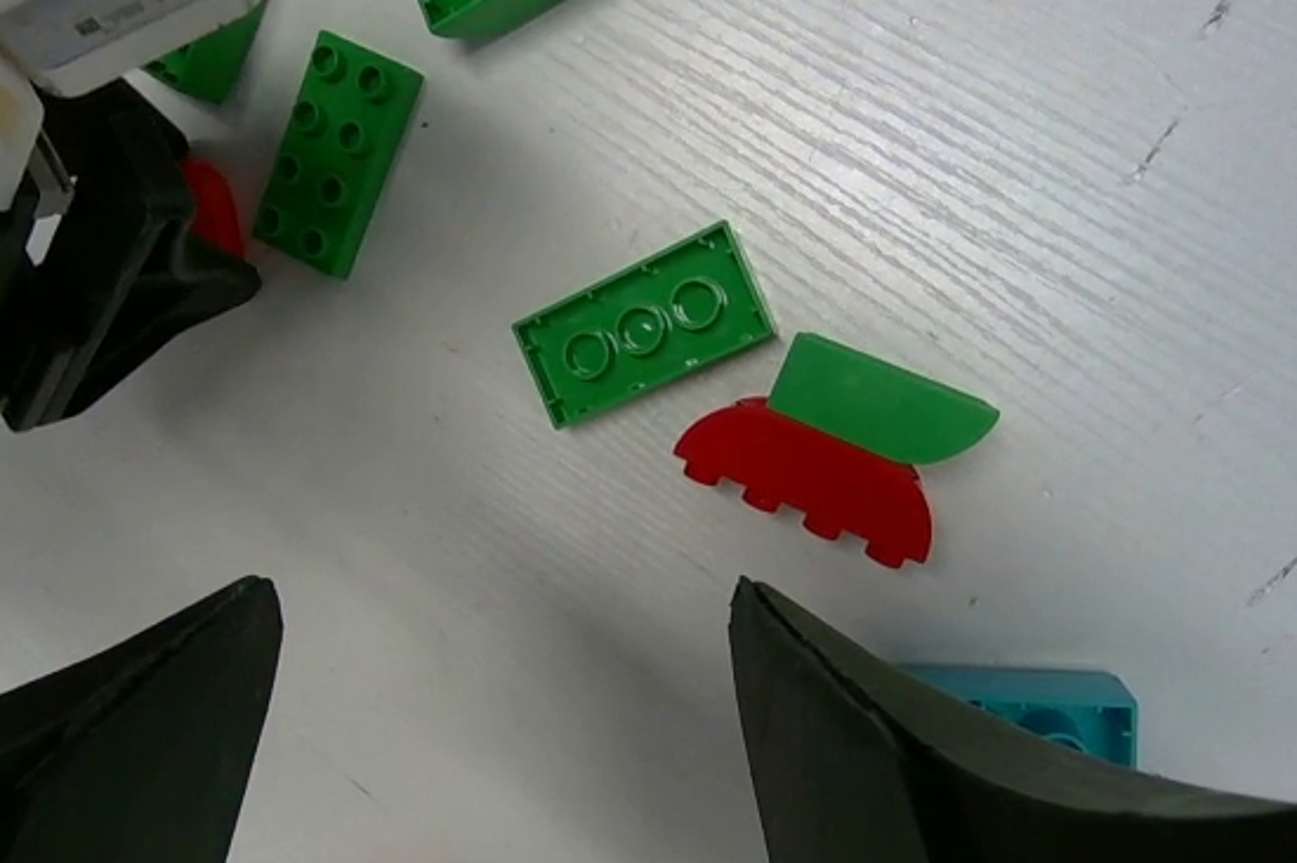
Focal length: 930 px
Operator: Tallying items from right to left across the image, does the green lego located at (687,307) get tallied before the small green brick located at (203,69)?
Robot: yes
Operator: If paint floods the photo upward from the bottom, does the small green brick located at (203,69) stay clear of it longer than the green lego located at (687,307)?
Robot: yes
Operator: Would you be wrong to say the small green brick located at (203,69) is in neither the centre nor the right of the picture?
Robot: no
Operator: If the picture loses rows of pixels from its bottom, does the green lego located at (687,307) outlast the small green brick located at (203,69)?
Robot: no
